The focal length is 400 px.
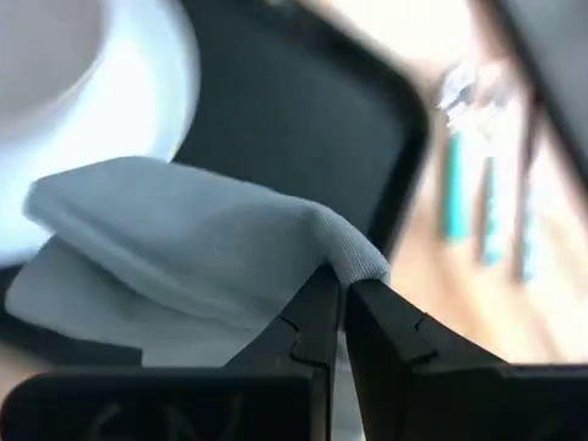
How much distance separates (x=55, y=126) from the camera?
0.950 feet

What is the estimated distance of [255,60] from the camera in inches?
14.07

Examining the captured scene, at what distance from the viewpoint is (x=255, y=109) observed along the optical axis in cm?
34.5

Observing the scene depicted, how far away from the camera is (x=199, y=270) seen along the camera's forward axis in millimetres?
139

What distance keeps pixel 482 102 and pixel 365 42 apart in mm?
153

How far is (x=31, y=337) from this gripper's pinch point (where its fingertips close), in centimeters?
22.7

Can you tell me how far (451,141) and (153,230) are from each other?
13.52 inches

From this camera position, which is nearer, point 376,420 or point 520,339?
point 376,420

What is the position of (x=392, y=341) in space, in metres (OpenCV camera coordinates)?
(0.016, 0.020, 0.064)

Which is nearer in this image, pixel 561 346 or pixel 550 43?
pixel 561 346

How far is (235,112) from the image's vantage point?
0.339 meters

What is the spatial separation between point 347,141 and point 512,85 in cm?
24.2

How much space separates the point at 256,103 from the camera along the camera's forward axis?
347 millimetres

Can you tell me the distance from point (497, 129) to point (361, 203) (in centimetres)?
19.9

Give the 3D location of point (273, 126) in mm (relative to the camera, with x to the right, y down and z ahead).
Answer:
(-17, -81, 346)

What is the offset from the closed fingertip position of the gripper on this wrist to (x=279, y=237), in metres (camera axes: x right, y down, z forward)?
(-0.019, -0.013, 0.015)

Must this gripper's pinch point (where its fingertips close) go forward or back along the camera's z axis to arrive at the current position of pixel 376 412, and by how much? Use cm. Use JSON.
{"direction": "back", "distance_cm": 3.4}

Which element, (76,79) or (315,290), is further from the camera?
(76,79)

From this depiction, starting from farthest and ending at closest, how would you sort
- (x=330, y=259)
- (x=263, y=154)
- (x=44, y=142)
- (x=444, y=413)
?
1. (x=263, y=154)
2. (x=44, y=142)
3. (x=330, y=259)
4. (x=444, y=413)

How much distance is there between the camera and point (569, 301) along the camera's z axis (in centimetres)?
39.9

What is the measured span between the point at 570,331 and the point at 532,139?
0.212m

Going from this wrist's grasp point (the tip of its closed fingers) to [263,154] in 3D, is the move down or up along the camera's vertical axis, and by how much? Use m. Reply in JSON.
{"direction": "up", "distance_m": 0.073}

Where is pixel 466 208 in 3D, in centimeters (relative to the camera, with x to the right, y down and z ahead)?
(17.0, -1.2, 38.6)

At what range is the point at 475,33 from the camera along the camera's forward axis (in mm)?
460

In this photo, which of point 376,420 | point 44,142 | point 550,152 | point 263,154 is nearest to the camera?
point 376,420

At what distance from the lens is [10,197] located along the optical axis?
0.268 meters

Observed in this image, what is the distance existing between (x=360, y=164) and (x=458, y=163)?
0.109 m
